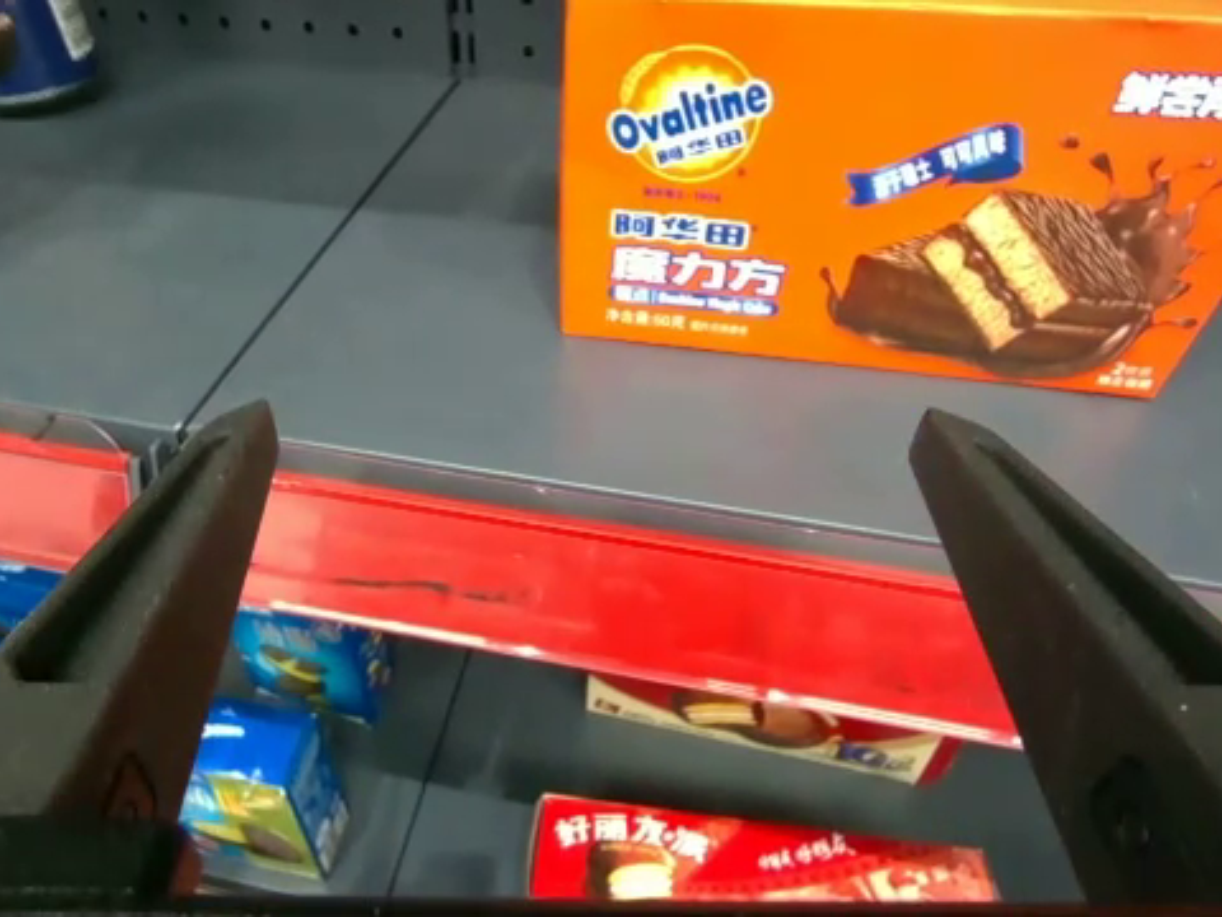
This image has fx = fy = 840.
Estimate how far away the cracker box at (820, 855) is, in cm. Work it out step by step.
Actual size ≈ 24.7 cm
Edge pixels: (533, 846), (984, 861)
Apparent size = √((984 - 533)² + (861 - 846)²) = 451 px
Depth = focal length × actual size / apparent size = 840 × 24.7 / 451 = 46.0 cm
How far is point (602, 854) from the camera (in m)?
0.459
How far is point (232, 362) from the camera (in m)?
0.261
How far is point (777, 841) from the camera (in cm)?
46.3
